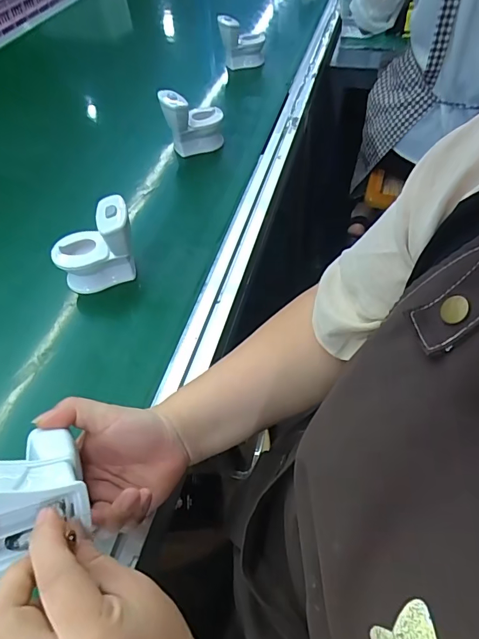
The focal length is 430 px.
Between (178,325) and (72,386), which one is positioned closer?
(72,386)

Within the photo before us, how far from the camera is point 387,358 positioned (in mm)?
261

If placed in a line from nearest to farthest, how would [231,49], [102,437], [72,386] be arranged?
[102,437] < [72,386] < [231,49]

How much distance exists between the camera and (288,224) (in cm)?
148.8

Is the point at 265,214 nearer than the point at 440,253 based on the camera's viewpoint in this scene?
No

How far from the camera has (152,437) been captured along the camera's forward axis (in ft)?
1.152

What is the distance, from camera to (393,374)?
0.828 feet

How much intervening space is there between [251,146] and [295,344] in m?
0.547

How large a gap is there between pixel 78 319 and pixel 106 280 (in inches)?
2.57

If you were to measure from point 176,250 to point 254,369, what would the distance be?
280 millimetres

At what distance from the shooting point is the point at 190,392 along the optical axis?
1.257ft

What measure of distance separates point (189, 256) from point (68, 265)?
0.160 meters

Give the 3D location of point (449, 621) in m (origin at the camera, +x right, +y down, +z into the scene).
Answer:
(0.099, 0.143, 0.204)

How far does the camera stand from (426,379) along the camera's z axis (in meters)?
0.231

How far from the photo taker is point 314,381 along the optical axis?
391mm

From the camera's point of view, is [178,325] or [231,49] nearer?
[178,325]

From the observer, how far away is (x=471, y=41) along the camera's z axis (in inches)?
31.26

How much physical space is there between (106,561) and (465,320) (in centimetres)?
24.1

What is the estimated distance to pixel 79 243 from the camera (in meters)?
0.532

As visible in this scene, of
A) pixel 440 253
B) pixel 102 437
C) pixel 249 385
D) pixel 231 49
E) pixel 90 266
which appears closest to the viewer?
pixel 440 253

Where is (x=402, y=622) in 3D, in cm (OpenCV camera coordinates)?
(8.4, 15.6, 22.2)

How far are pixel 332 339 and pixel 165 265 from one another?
0.306 metres

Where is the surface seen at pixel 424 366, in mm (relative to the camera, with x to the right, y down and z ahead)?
(101, 26, 236)
